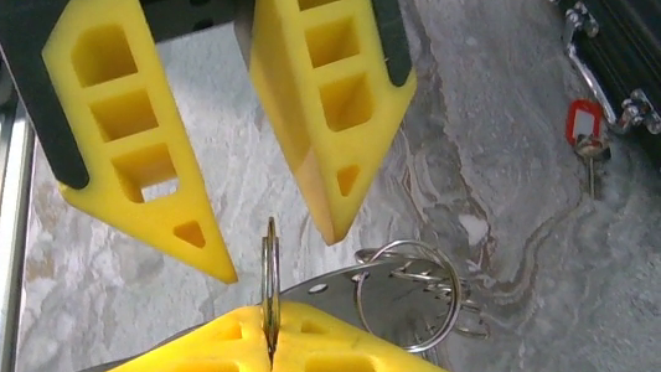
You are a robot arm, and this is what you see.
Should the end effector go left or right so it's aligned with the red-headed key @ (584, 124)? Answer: Right
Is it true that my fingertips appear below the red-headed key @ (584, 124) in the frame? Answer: Yes
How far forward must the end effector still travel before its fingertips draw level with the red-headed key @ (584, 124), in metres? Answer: 0.267 m
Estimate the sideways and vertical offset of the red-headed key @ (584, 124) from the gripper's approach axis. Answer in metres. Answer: 0.242 m to the right and 0.067 m down
